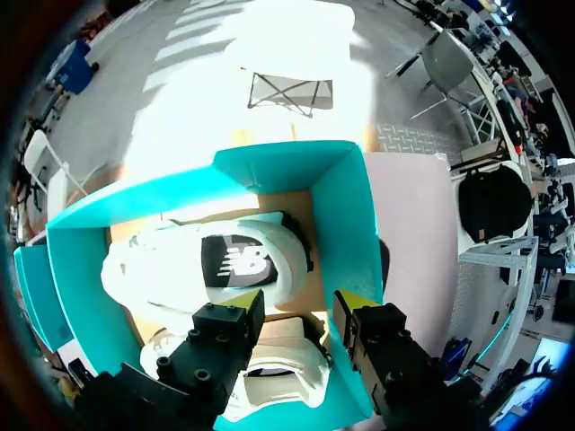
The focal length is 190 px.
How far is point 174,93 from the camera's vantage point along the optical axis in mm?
906

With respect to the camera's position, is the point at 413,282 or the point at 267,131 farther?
the point at 267,131

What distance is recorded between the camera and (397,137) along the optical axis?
1183mm

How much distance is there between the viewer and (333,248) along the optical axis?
0.624ft

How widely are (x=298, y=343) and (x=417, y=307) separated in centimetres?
24.5

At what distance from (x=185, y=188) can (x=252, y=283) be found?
117mm

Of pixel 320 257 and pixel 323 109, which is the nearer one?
pixel 320 257

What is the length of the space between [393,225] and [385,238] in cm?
2.4

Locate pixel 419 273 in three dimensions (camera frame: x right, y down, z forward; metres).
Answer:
(0.215, 0.095, 0.285)

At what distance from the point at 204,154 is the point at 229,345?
1123 mm

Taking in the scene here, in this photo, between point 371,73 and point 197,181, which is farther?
point 371,73

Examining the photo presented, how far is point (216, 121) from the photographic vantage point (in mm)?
968

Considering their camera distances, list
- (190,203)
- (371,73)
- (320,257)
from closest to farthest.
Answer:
(190,203) < (320,257) < (371,73)

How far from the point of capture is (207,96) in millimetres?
953

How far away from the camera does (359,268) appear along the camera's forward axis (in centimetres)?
13.8

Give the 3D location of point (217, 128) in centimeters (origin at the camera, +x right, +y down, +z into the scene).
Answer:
(-49.6, -55.6, 96.9)

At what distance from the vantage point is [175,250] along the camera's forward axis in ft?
0.624

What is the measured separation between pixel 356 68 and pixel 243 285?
1751 millimetres

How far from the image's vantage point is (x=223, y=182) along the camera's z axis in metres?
0.148

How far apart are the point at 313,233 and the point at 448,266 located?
31.0cm

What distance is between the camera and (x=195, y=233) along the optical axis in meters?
0.188

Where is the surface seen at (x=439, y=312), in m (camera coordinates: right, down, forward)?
(0.305, 0.199, 0.295)

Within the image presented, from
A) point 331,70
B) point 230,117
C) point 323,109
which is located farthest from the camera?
point 323,109
